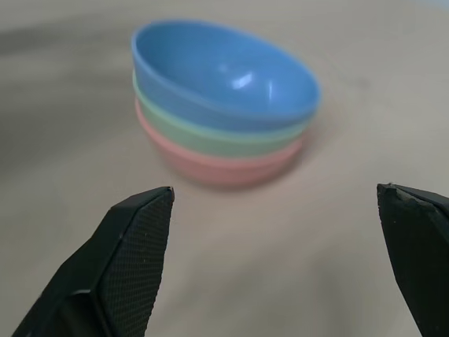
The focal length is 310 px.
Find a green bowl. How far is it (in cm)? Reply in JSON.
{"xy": [210, 142], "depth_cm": 19.5}
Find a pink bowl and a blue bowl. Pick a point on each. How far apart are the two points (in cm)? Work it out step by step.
Pink bowl: pixel (212, 170), depth ≈ 21.2 cm
Blue bowl: pixel (273, 93), depth ≈ 27.5 cm
Offset in the image plane ≈ 8.1 cm
Depth offset = 27.5 - 21.2 = 6.3 cm
Straight-line distance = √(offset in the image plane² + depth offset²) = √(8.1² + 6.3²) = 10.3 cm
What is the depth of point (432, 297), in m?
0.070
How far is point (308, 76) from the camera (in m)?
0.258
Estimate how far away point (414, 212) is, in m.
0.078
